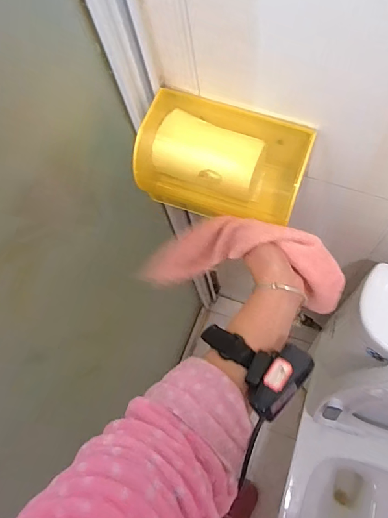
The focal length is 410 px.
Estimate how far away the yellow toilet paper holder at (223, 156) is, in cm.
53.4
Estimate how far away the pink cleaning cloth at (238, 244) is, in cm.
53.0
